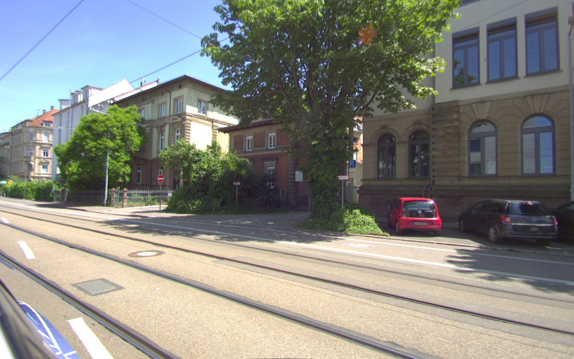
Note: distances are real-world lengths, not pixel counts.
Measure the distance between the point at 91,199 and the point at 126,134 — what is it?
7827 mm

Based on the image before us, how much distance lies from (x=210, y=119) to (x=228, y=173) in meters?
15.7

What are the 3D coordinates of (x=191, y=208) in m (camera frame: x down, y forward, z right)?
(2.05, 20.59, -6.27)

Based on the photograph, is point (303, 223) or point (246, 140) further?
point (246, 140)

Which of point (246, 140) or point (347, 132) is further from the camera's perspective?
point (246, 140)

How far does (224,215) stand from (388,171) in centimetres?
1099

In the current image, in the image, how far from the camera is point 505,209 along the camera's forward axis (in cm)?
990

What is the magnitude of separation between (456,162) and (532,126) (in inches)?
142

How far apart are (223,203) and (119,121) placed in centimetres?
1715

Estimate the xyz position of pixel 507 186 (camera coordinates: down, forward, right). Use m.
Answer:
(0.38, 14.69, 11.07)

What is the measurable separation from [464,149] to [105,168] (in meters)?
34.4

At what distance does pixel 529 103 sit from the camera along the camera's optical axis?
47.4ft

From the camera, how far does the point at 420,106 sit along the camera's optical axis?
59.3 feet

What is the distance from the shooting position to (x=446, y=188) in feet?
52.8

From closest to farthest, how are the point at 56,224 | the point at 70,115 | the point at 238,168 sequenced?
the point at 56,224 < the point at 238,168 < the point at 70,115

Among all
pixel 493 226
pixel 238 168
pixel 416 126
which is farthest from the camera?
pixel 238 168

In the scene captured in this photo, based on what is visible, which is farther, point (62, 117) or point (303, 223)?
point (62, 117)

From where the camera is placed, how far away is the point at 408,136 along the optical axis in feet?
61.6

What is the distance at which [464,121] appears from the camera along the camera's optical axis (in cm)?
1601

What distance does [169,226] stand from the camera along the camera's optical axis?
12.4 m

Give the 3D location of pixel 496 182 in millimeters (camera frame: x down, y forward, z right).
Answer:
(213, 14996, 10740)

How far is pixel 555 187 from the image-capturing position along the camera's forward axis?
44.7ft

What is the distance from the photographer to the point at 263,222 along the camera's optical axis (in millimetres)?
15607
